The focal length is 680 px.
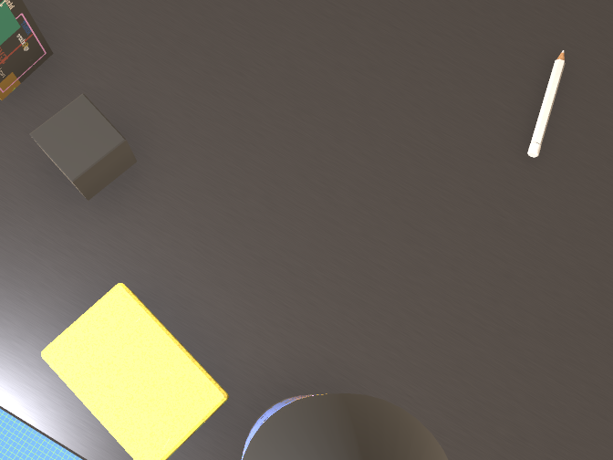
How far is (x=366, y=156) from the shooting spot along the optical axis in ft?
1.781

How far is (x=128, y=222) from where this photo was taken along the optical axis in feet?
1.692

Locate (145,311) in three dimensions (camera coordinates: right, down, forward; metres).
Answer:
(-0.110, 0.056, 0.465)

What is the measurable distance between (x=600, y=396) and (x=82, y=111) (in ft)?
1.430

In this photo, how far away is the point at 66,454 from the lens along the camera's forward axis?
4.077 ft

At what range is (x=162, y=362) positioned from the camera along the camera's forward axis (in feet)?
1.502

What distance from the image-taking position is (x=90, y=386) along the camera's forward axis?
451 millimetres

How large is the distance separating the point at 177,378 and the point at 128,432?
4.6 centimetres

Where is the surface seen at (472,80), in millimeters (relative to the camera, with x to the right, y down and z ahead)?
(138, -125, 566)

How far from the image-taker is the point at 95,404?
448 millimetres

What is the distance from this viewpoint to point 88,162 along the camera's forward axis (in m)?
0.475

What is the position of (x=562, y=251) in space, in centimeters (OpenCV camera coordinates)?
(20.3, 1.7, 53.6)

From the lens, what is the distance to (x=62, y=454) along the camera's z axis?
1242 millimetres

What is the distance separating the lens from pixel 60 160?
0.474 metres

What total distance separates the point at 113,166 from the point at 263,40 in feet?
0.537
